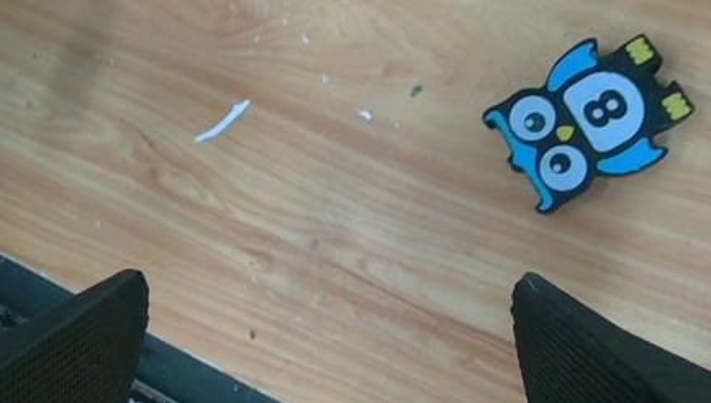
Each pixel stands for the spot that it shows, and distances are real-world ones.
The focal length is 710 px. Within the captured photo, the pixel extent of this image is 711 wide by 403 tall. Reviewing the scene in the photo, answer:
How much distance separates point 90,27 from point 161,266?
0.430ft

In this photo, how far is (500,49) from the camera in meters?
0.30

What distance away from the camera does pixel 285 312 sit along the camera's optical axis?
326 mm

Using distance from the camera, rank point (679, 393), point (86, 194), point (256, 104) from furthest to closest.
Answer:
point (86, 194), point (256, 104), point (679, 393)

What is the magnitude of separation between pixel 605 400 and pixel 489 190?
0.686 feet

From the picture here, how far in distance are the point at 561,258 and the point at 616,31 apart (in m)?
0.10

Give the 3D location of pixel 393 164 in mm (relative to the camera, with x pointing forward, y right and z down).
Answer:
(313, 17, -16)

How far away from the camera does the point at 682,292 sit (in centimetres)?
27.5

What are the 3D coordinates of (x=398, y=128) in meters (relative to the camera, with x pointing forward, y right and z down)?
(0.312, 0.019, -0.032)

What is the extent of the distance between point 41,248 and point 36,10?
12.7cm

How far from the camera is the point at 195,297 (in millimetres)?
341

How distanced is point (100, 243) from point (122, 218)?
0.02 meters

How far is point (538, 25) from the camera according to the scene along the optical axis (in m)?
0.29

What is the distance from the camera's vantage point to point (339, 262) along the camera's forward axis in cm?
31.9

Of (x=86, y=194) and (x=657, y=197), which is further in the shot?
(x=86, y=194)

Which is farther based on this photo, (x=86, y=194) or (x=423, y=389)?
(x=86, y=194)

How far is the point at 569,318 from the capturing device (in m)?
0.11

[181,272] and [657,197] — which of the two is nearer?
[657,197]

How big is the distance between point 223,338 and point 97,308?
22.1 cm

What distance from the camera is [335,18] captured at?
0.32 m

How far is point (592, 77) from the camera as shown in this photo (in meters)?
0.27

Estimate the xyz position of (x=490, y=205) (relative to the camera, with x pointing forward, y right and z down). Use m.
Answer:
(0.299, 0.057, 0.002)

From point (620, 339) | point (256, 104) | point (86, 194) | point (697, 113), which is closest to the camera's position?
point (620, 339)
